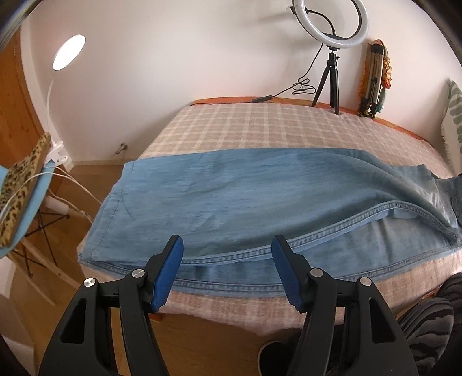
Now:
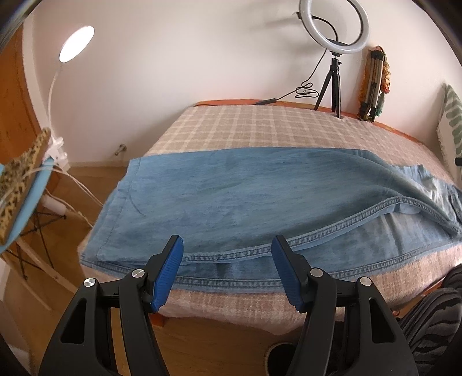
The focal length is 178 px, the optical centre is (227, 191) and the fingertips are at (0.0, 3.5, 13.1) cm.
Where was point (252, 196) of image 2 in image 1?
[233, 201]
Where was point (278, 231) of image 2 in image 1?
[257, 236]
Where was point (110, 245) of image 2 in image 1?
[103, 246]
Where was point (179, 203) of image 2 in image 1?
[164, 207]
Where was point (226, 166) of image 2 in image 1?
[213, 168]
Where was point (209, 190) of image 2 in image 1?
[193, 193]
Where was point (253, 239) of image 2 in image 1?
[230, 244]
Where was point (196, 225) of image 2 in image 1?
[178, 229]
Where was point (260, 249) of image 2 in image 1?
[240, 254]
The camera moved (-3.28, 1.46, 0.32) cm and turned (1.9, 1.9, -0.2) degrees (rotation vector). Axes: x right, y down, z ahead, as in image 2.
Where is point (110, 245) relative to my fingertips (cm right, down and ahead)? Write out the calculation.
In image 1: (103, 246)
Lens distortion: too large to triangulate
Estimated depth ≈ 20.2 cm
Right of the camera ≈ -16.3 cm
Down from the camera ≈ 7.5 cm
From the fingertips = (right, down, depth) - fingertips = (-16.3, 7.5, 20.2) - (0.0, 3.5, 13.1) = (-16.3, 4.0, 7.1) cm
Would the fingertips close on that exact spot? no
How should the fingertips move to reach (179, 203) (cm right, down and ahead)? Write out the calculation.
In image 1: (164, 207)
Lens distortion: small
With the camera's turn undone = (164, 207) rotated by (-1.9, -1.9, 0.2) degrees = (157, 213)
Shift in x = 157 - 179 = -22 px
Pixels from centre = 157 - 227 = -70 px
Depth = (focal length · move right - pixels from centre · move ahead) / shift = (178 · (-3.28) - (-70) · 0.32) / (-22) = (-583.84 - (-22.4)) / (-22) = -561.44 / (-22) = 25.5 cm
Right of the camera ≈ -7.1 cm
Down from the camera ≈ 1.7 cm
From the fingertips = (right, down, depth) - fingertips = (-7.1, 1.7, 25.5) - (0.0, 3.5, 13.1) = (-7.1, -1.8, 12.4) cm
Would the fingertips close on that exact spot? no
